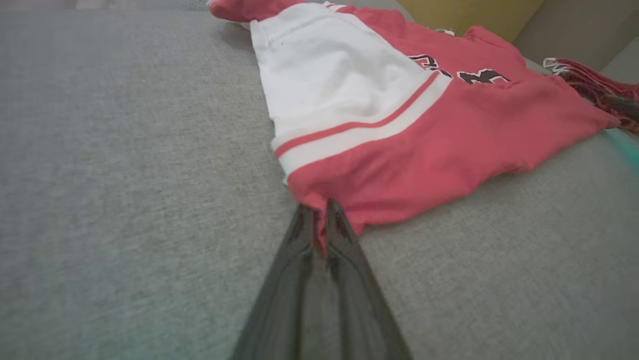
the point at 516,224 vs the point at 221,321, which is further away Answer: the point at 516,224
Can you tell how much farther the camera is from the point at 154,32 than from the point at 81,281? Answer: ~3.4 inches
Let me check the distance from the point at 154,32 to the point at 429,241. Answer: ~8.0 inches
